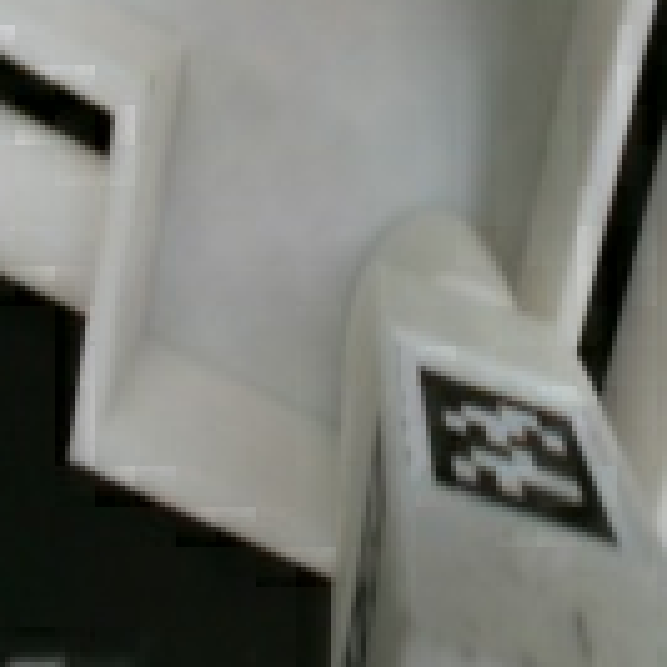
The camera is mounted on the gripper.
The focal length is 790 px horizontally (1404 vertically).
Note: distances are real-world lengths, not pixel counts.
The direct distance between the spot at 393,12 and the spot at 483,584 works out to 8.1 cm.
Relative to the camera, the spot at 323,263 sits at a depth of 14.4 cm.
From the lens, the spot at 132,57 is about 12.0 cm away.
Of the spot at 393,12 and the spot at 483,584, nearest the camera position is the spot at 483,584.
The actual distance between the spot at 323,203 and the spot at 132,57 is close to 3.6 cm.
Along the camera's viewing axis, the spot at 569,403 is 10.0 cm out.
The distance from the spot at 654,173 to the spot at 569,403 is 5.6 cm.
Relative to the camera, the spot at 323,203 sits at a depth of 14.2 cm.
